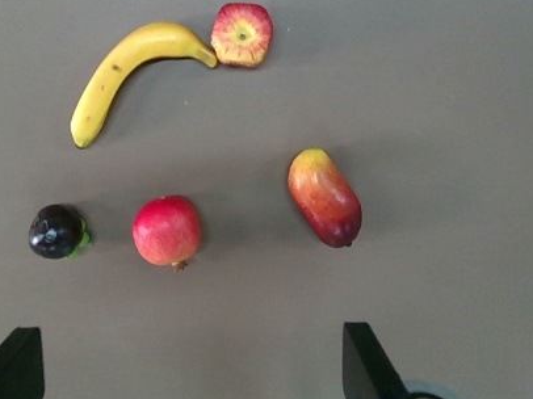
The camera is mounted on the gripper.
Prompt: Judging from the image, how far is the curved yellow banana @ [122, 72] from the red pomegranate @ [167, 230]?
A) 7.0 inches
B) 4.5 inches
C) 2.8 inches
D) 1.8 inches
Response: A

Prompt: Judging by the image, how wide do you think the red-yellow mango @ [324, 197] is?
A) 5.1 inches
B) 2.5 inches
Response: B

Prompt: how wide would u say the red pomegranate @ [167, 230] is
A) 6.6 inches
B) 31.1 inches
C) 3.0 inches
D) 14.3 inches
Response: C

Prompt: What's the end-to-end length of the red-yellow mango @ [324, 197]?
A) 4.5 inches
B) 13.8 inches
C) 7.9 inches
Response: A

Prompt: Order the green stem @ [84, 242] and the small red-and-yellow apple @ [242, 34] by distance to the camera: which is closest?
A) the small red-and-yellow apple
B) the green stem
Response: A

